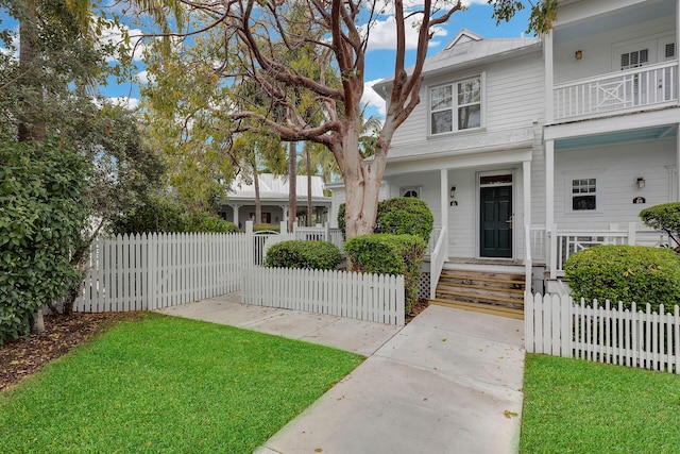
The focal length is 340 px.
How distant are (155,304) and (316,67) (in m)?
8.08

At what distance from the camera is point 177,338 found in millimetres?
5137

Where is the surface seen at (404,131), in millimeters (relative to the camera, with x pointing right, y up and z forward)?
(2234, 3323, 11719)

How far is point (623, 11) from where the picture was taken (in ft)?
24.8

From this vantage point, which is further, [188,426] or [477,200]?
[477,200]

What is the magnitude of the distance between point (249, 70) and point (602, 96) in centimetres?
914

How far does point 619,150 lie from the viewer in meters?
8.51

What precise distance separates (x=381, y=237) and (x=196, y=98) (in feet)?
15.4

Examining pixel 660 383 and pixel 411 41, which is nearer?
pixel 660 383

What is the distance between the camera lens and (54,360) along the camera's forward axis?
14.2 feet

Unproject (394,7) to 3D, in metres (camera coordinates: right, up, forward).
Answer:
(1.35, 5.39, 8.30)

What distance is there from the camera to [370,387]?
3.69 meters

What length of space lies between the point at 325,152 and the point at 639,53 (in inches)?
955

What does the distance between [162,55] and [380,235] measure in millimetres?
6028

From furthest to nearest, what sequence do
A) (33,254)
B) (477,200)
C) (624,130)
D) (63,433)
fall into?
(477,200), (624,130), (33,254), (63,433)

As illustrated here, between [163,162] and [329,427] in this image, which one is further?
[163,162]

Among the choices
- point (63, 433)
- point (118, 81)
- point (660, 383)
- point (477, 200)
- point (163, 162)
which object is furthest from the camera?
point (477, 200)

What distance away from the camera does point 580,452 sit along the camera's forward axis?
2635mm

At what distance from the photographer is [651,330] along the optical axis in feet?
14.7

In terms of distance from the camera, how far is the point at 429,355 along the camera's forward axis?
4.66 m

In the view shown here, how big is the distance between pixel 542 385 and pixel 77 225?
21.9ft

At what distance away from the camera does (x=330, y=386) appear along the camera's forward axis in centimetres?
369

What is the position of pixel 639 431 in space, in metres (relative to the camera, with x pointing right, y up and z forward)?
(2.57, -1.75, 2.90)
